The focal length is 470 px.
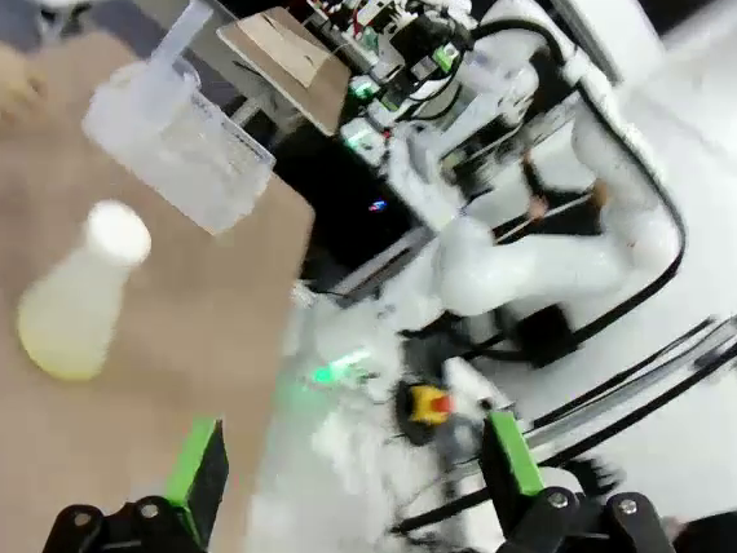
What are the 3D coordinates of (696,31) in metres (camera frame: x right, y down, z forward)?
(3.479, -2.633, 3.584)

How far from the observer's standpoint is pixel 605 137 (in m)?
0.646

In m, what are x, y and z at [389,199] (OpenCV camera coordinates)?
(0.137, -0.493, 2.966)

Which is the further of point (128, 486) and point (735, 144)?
point (735, 144)

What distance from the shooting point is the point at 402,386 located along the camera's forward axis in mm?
1042

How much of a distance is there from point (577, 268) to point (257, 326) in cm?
52.1

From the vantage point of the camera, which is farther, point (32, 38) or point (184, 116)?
point (32, 38)

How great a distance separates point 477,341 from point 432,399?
2.423 meters

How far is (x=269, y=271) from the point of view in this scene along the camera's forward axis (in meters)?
0.725

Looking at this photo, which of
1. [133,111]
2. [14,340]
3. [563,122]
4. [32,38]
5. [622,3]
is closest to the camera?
[14,340]

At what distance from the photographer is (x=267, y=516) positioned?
0.607 meters

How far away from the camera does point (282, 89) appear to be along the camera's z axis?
157.9 cm

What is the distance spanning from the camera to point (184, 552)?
0.079 meters

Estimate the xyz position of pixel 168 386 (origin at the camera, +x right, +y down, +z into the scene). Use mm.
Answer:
(-217, 119, 468)

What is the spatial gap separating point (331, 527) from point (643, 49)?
4.841 m

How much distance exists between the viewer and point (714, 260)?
7.529ft

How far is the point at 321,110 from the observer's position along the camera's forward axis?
1748 mm

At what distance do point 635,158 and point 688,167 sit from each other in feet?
9.884

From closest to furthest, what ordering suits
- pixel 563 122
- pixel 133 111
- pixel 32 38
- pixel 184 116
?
pixel 133 111
pixel 184 116
pixel 32 38
pixel 563 122

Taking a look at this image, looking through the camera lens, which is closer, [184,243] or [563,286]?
[184,243]

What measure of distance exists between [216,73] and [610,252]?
3.177 meters

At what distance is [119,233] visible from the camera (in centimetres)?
31.9

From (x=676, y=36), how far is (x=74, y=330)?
5461 mm
